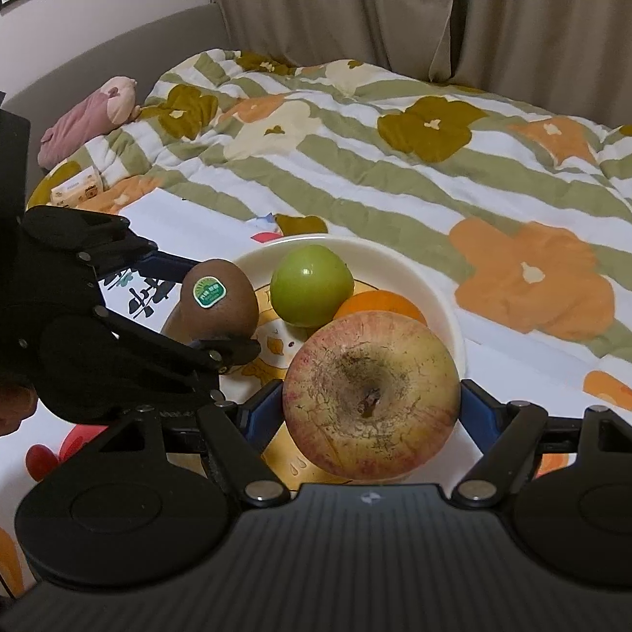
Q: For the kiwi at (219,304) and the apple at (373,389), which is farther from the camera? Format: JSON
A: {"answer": "kiwi"}
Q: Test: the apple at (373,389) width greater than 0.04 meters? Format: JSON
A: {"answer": true}
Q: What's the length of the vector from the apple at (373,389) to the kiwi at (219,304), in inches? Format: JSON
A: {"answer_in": 4.7}
